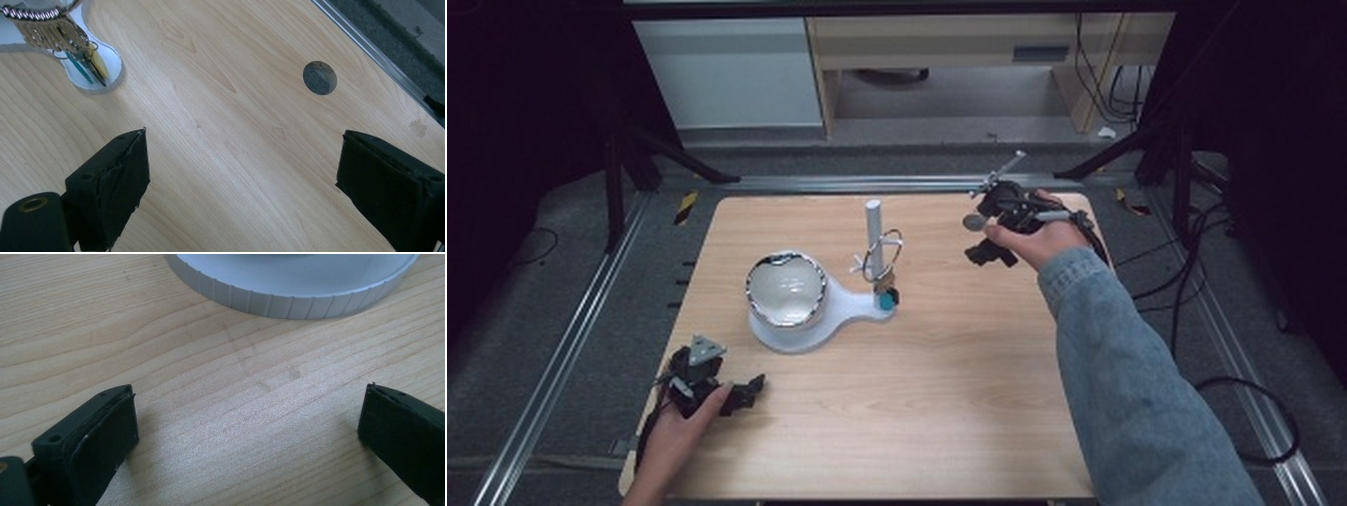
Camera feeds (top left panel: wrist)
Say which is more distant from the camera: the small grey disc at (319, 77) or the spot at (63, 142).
the small grey disc at (319, 77)
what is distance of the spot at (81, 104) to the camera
25.6 cm
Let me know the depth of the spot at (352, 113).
31.2 cm
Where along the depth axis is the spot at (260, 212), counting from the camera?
26.5 cm
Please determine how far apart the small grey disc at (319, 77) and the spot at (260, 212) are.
19.4 cm
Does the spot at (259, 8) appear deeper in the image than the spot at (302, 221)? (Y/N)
Y
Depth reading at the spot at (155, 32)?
28.7 cm
